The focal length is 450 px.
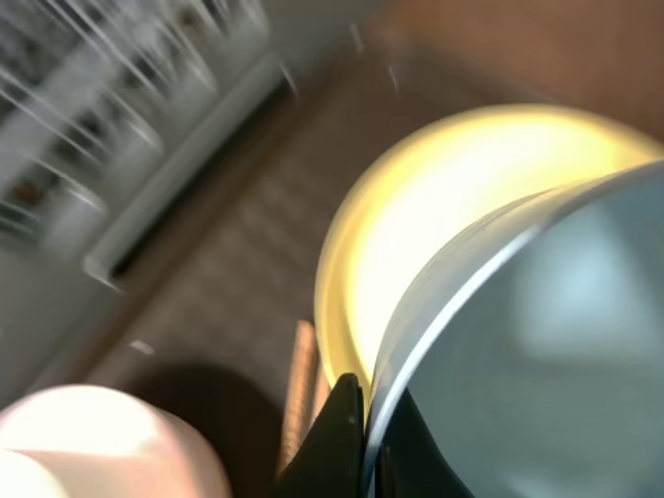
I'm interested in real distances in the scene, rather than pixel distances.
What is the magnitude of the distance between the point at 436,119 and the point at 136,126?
0.156m

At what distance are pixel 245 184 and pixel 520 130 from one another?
0.505 feet

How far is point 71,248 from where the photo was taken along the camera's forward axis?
8.62 inches

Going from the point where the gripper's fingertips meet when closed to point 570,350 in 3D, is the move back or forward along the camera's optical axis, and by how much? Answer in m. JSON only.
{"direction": "forward", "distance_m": 0.029}

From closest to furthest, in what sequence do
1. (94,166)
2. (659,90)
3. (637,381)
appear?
1. (637,381)
2. (94,166)
3. (659,90)

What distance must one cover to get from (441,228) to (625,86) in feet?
0.451

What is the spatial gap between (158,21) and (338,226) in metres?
0.118

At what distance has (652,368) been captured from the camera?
0.393 feet

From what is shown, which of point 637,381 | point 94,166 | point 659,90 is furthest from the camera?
point 659,90

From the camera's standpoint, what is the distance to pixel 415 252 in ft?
0.726

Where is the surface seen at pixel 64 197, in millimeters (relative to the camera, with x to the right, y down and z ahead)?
(-117, -23, 204)

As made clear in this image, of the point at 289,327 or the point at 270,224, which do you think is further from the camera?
the point at 270,224

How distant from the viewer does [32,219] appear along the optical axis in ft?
0.652

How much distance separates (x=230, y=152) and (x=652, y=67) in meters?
0.244

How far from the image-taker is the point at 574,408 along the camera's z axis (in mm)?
123

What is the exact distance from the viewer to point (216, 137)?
0.813 ft

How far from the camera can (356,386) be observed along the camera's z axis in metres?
0.090

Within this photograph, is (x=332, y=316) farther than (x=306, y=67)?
No

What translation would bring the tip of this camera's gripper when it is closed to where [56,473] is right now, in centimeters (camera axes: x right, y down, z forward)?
(-9.6, 3.9, 5.7)

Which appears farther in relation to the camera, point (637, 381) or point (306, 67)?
point (306, 67)

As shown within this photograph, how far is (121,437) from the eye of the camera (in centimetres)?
17.8

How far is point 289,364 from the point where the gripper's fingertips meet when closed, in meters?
0.137

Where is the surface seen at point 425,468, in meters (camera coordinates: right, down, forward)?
(0.013, 0.031, 0.063)

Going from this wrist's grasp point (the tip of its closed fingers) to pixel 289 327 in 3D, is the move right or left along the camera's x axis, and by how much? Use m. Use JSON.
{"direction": "left", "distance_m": 0.028}

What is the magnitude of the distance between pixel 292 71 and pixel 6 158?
0.147 m

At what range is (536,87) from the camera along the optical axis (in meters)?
0.250

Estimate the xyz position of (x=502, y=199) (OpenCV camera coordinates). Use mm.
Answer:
(87, -25, 222)
